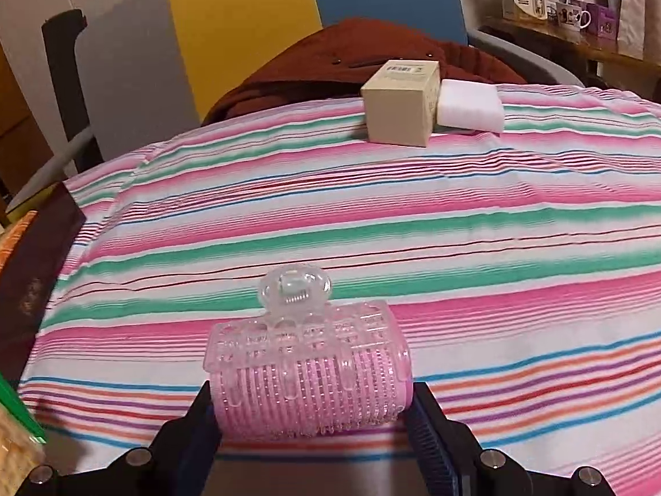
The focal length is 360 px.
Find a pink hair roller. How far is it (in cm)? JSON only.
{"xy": [310, 380], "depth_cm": 10.0}
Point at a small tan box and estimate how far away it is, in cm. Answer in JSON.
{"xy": [402, 103], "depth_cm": 23.3}
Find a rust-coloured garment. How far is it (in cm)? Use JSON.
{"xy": [356, 57], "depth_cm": 34.9}
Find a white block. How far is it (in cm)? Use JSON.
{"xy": [471, 106], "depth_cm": 24.4}
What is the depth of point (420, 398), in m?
0.104
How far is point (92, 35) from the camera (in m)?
0.692
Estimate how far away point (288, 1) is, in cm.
64.3
